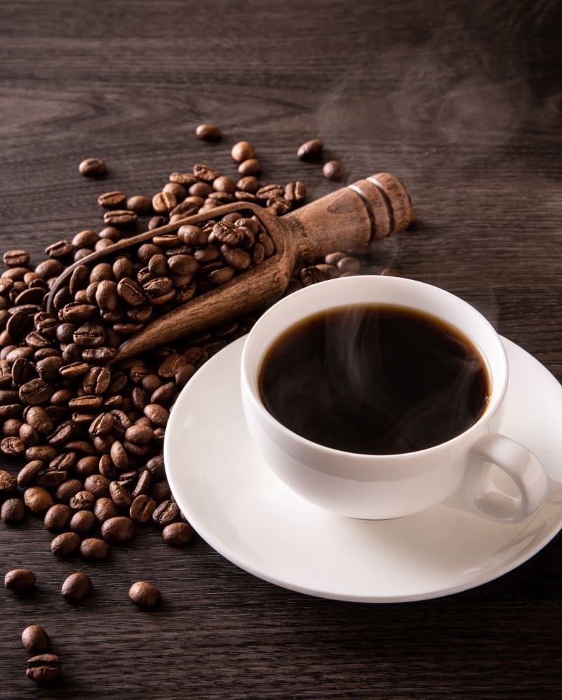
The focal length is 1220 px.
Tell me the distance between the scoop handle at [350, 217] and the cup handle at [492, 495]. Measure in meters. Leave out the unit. 0.193
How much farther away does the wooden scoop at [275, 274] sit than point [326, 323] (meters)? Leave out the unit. 0.087
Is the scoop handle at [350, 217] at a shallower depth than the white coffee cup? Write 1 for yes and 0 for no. 0
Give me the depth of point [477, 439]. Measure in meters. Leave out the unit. 0.384
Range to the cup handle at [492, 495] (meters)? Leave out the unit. 0.398
